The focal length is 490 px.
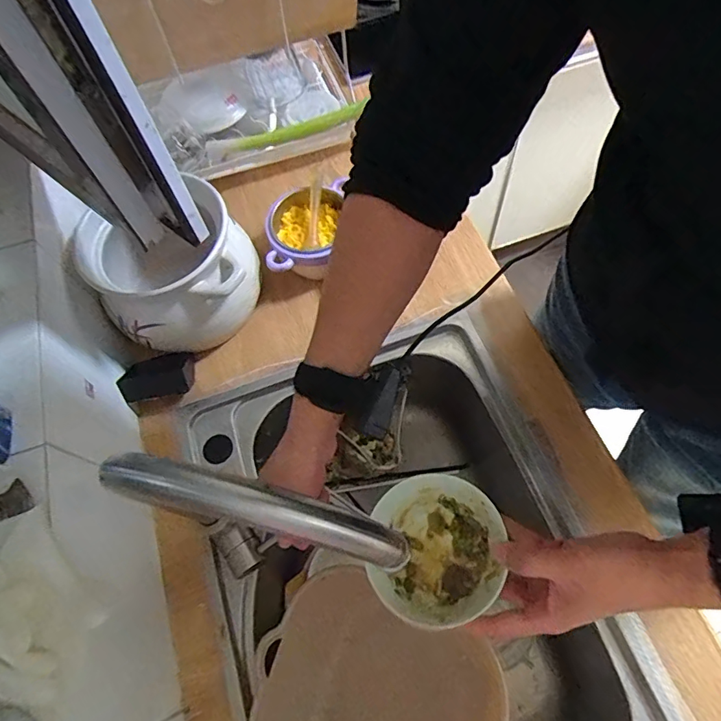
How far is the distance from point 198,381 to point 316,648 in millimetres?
362

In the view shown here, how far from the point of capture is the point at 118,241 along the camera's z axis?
0.682 m

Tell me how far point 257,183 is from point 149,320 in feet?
1.136

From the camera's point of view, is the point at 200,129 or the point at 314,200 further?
the point at 200,129

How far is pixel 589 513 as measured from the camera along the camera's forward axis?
58.7 cm

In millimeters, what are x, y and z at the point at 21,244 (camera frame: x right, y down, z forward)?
(-378, -129, 546)

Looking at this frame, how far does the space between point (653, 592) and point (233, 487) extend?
319 mm

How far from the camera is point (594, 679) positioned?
556mm

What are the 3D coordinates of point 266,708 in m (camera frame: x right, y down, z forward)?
(-0.103, 0.382, 0.538)

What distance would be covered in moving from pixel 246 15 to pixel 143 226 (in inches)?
13.57

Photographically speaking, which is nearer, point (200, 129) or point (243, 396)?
point (243, 396)

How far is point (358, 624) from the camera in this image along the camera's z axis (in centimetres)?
56.5

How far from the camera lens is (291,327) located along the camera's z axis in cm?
70.5

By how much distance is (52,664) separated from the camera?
34.4cm

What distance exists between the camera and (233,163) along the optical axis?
783 millimetres

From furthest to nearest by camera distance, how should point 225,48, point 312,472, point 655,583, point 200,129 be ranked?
1. point 200,129
2. point 225,48
3. point 312,472
4. point 655,583

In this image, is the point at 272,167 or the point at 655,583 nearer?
the point at 655,583

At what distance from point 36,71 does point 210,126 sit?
1.634 feet

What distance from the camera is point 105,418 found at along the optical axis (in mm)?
575

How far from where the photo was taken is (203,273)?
58.6 cm

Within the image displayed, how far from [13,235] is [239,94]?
1.463ft

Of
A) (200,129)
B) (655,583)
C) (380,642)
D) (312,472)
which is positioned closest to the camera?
(655,583)

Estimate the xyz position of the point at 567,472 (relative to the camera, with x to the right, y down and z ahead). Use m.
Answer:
(0.254, 0.139, 0.604)
